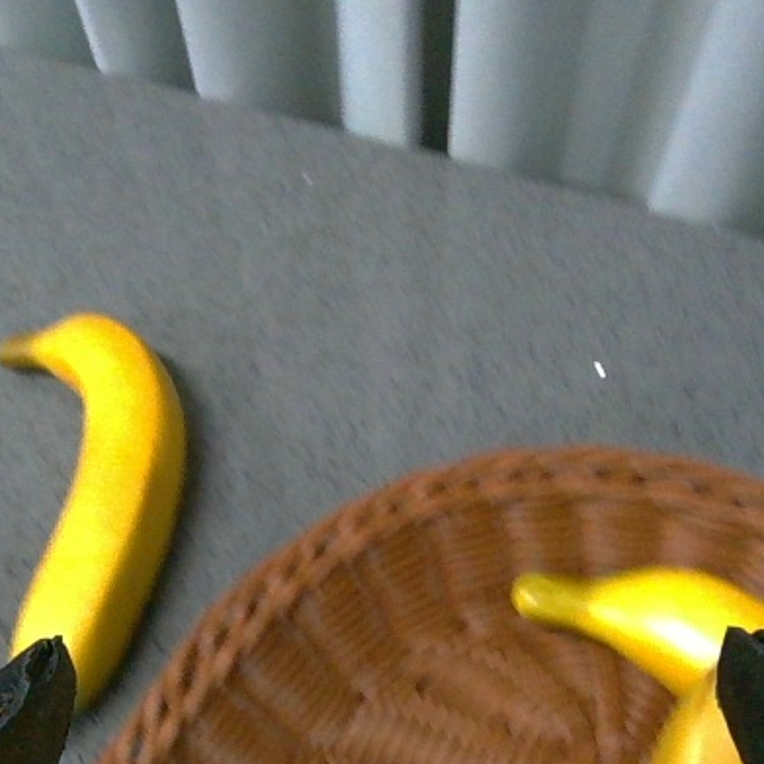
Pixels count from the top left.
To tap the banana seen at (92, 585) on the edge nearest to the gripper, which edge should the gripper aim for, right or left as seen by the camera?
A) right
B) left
A) right
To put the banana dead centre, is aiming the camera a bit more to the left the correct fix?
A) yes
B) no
A) yes
